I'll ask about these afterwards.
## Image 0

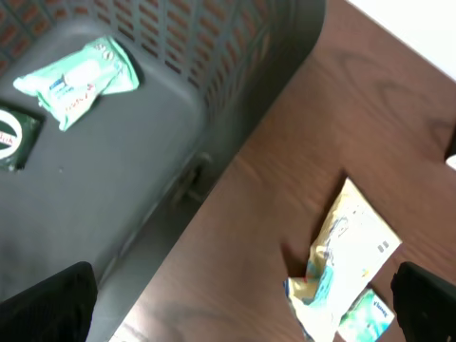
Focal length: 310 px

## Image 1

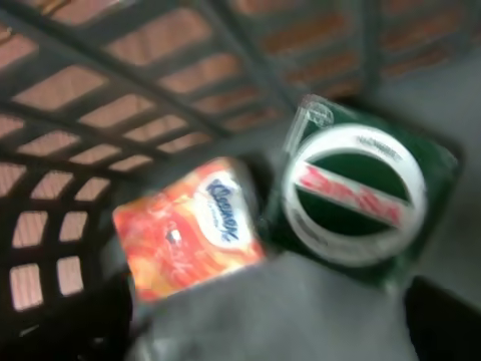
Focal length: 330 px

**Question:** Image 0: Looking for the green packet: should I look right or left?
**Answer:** left

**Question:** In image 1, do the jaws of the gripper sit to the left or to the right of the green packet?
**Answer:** left

